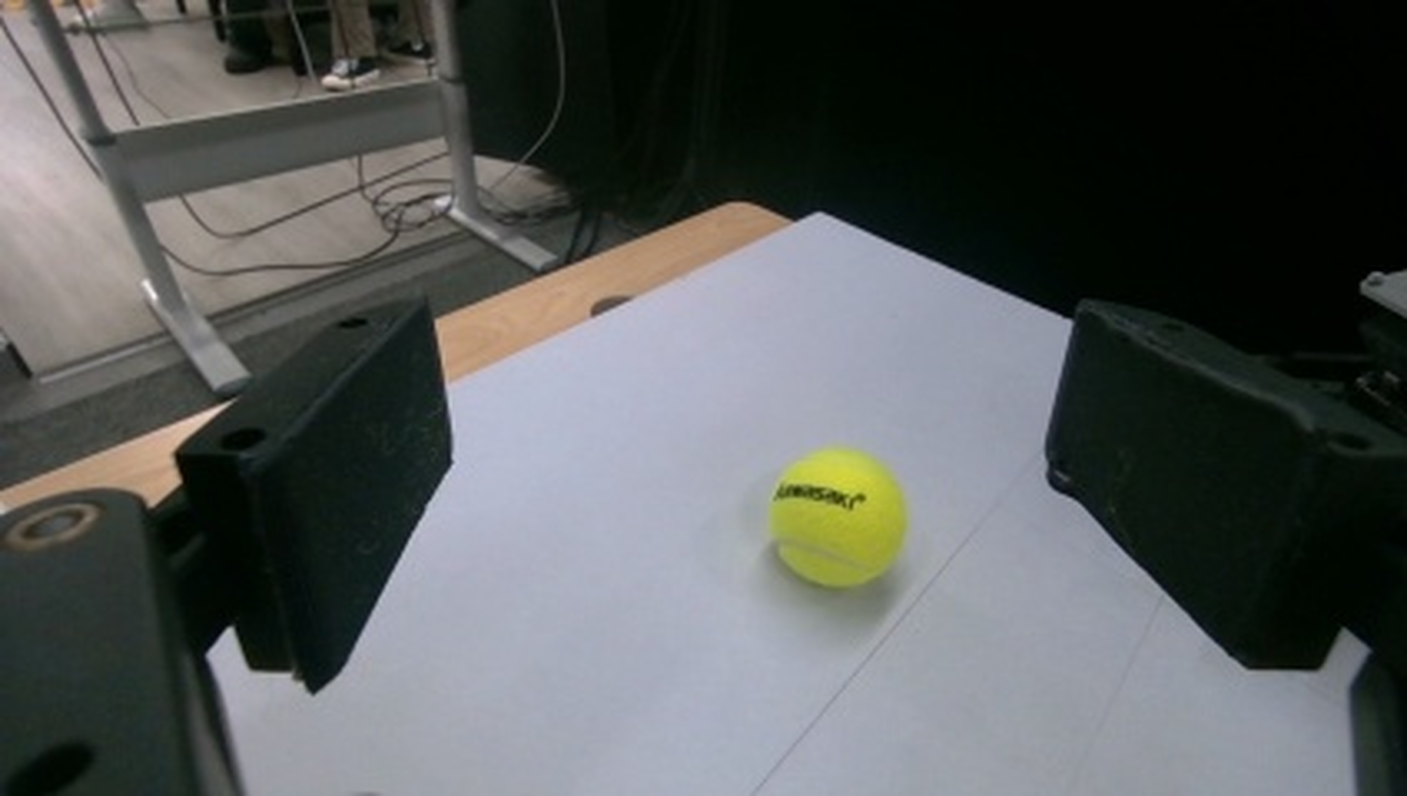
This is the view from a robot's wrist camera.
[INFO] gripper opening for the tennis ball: 0.061 m
